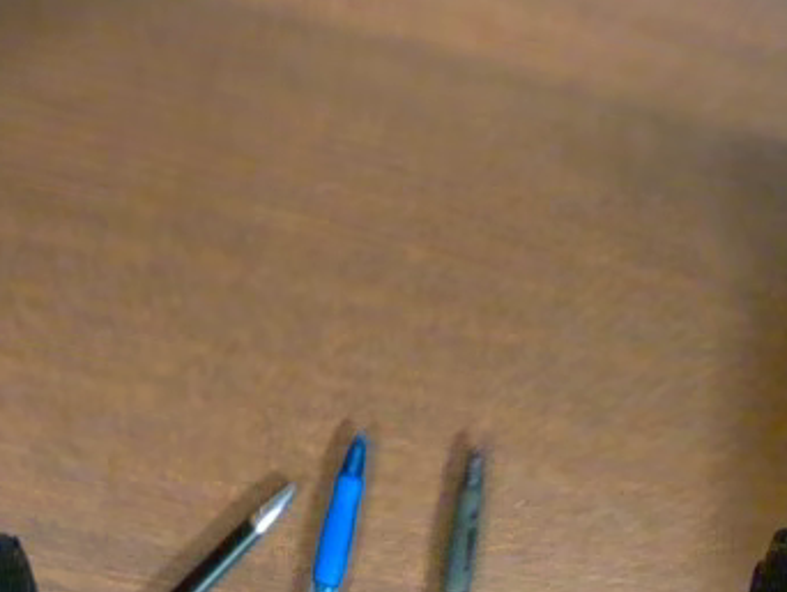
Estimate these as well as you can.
If the photo were rotated 360 degrees, which side would the black pen located at (215, 563) end up on, left or right?
(A) left (B) right
Answer: (A) left
If the black pen located at (215, 563) were shoved to the left across the picture, would it head toward the middle or the edge?
(A) the edge (B) the middle
Answer: (A) the edge
